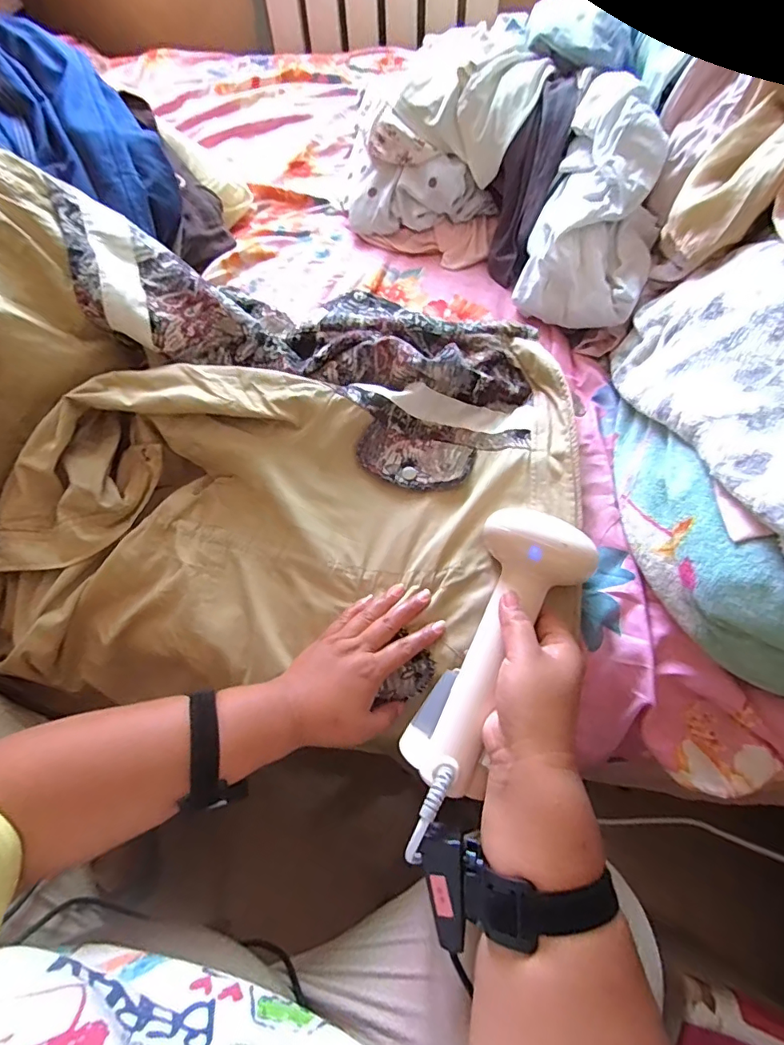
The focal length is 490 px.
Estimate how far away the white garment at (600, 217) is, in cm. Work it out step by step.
Opposite edges: (636, 77), (553, 326)
Real size ≈ 32.1 cm
Size in the image = √((636 - 553)² + (326 - 77)²) = 262 px
Distance = focal length · real size / size in the image = 490 · 32.1 / 262 = 60.0 cm
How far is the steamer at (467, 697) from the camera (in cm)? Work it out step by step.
Opposite edges: (557, 518), (412, 768)
Real size ≈ 22.7 cm
Size in the image = √((557 - 412)² + (768 - 518)²) = 289 px
Distance = focal length · real size / size in the image = 490 · 22.7 / 289 = 38.5 cm
